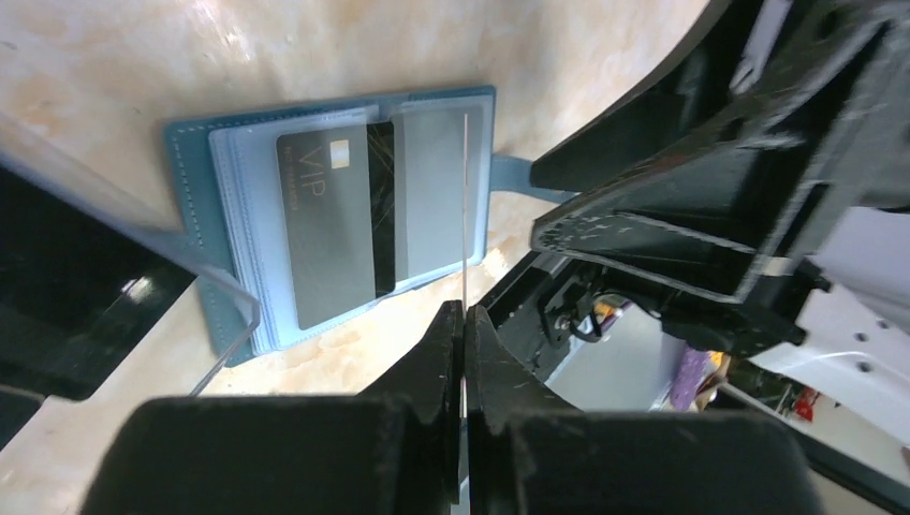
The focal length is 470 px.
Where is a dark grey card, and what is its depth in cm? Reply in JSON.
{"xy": [323, 163], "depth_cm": 18.3}
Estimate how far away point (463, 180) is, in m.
0.24
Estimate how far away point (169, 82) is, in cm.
14.6
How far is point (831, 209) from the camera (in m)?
0.15
